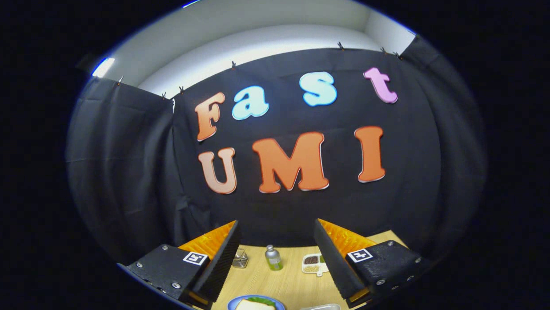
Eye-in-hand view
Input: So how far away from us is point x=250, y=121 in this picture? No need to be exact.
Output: It's 30 inches away.
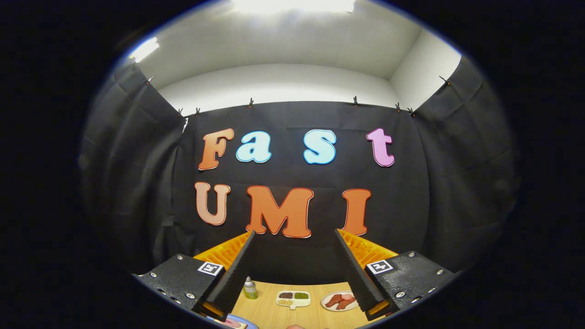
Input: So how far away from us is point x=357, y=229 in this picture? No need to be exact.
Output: It's 27 inches away.
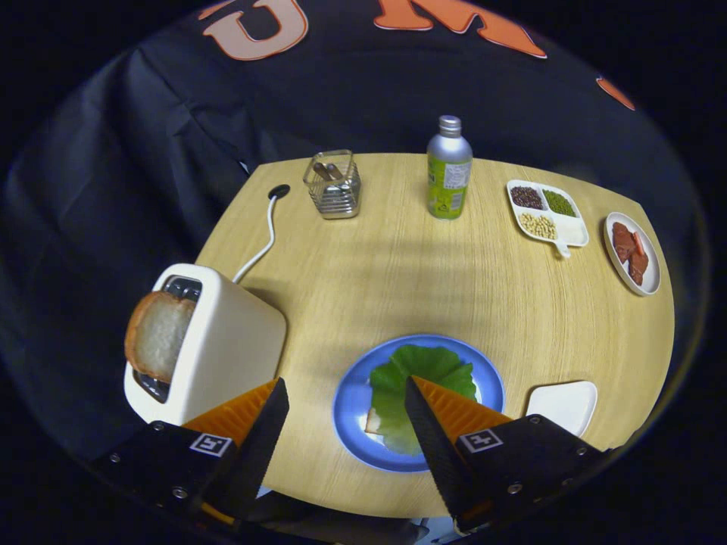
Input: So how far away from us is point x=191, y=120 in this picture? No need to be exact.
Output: It's 21 inches away.
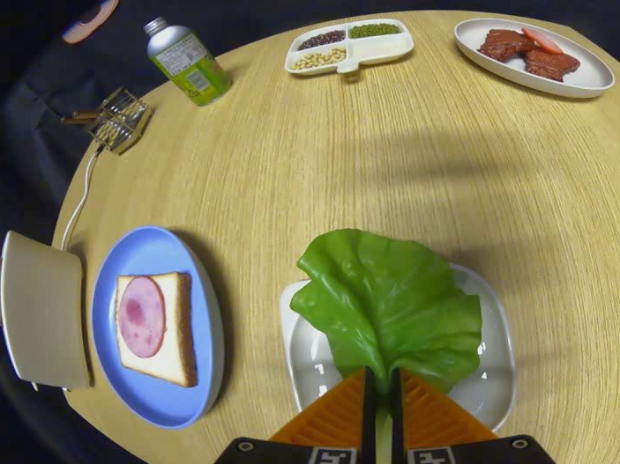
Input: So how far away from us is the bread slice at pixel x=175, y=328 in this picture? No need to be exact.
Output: It's 8 inches away.
